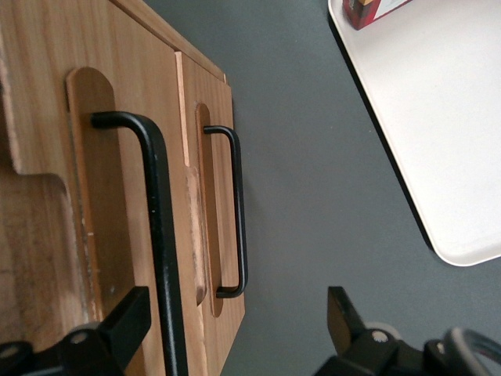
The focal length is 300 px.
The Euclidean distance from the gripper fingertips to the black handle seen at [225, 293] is 15.3 cm.
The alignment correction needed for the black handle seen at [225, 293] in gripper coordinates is 2.0 cm to the left and 6.9 cm down.
